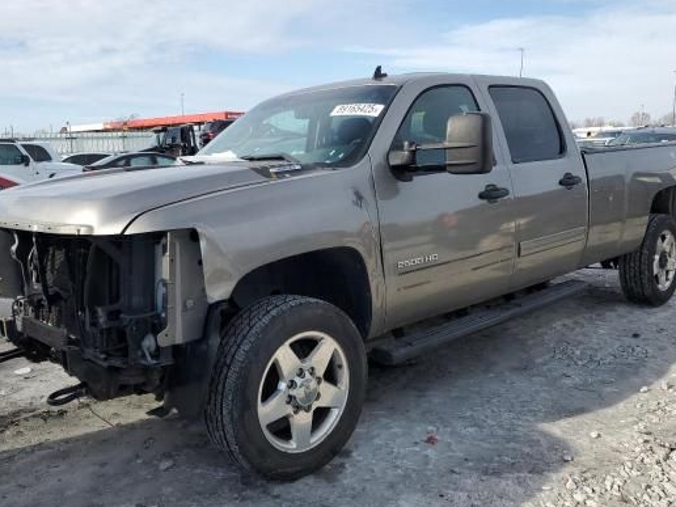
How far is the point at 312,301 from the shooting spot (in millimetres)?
3101

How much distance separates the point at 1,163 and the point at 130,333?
13.2m

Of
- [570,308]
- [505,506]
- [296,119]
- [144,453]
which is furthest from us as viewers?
[570,308]

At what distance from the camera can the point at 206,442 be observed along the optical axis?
3.57 meters

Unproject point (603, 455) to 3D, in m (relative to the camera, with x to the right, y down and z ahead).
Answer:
(1.33, 1.01, 3.32)

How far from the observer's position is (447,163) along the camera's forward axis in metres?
3.33

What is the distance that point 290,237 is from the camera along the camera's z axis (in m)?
3.02

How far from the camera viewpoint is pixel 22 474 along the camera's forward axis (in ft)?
10.7

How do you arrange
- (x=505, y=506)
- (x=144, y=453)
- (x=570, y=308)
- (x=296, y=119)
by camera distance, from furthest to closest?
(x=570, y=308), (x=296, y=119), (x=144, y=453), (x=505, y=506)

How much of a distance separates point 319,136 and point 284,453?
69.7 inches

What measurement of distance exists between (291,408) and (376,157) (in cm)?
137

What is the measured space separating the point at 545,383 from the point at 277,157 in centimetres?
228

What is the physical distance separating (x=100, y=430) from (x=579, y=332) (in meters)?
3.72

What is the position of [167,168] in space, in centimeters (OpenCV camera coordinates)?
(-91, -45, 349)

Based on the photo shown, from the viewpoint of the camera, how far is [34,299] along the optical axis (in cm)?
332

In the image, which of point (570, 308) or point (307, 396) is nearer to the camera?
point (307, 396)

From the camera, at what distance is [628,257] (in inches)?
231

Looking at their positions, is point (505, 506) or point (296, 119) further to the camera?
point (296, 119)

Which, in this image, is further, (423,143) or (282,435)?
(423,143)

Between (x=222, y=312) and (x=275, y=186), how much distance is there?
70cm

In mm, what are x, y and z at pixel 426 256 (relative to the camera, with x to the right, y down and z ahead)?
(489, 14, 3647)

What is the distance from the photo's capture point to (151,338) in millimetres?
2809

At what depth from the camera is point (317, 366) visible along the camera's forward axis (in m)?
3.12
